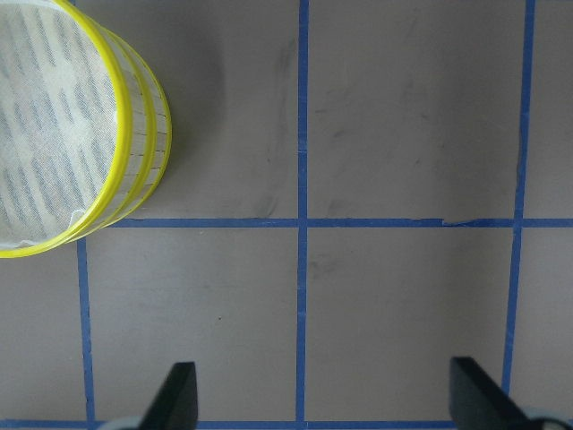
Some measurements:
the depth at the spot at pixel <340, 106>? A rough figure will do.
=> 0.44 meters.
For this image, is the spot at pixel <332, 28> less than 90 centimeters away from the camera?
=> Yes.
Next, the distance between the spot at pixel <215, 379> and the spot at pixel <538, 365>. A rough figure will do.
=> 0.37 meters.
